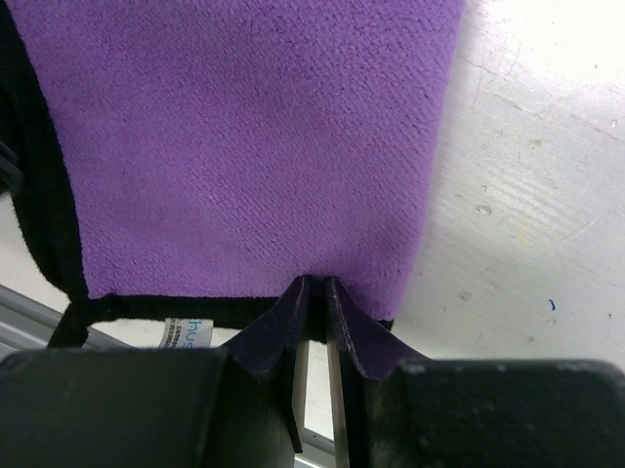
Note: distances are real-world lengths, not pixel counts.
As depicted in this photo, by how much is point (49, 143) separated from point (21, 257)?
86mm

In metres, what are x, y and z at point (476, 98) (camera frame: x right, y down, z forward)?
(0.046, -0.042, 0.112)

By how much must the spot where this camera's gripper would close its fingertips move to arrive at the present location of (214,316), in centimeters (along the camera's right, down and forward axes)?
(-4.2, 1.3, 0.8)

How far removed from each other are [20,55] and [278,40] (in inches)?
3.40

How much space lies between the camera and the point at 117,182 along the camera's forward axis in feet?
0.45

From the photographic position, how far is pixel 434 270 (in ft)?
0.47

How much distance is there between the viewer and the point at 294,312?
105 millimetres

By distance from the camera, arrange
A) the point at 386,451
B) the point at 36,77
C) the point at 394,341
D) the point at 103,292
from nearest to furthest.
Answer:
1. the point at 386,451
2. the point at 394,341
3. the point at 36,77
4. the point at 103,292

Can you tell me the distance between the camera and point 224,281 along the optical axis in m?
0.15

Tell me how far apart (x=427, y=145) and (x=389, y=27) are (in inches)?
1.33

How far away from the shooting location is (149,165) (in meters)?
0.13

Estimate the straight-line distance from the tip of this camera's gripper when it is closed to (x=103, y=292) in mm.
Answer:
90

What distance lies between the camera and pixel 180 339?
155 millimetres

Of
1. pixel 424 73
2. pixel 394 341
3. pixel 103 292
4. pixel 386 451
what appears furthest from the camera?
pixel 103 292

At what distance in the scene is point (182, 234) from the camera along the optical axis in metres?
0.14

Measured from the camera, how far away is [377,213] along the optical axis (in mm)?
124

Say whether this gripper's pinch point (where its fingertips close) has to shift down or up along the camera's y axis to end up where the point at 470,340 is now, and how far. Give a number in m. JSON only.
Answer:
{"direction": "down", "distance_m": 0.023}

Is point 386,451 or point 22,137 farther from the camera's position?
point 22,137

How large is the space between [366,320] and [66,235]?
0.406 ft

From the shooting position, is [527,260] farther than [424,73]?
Yes

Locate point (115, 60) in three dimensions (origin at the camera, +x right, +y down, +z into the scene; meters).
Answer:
(-0.063, -0.055, 0.117)

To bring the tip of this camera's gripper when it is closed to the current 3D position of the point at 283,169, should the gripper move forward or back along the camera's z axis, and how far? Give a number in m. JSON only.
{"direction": "back", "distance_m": 0.026}

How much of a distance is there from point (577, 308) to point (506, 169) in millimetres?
61

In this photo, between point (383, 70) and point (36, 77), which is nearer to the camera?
point (383, 70)

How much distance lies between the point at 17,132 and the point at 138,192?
0.04 metres

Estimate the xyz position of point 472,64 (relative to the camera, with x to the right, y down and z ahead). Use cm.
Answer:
(4.3, -5.0, 10.8)

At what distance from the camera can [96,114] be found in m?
0.13
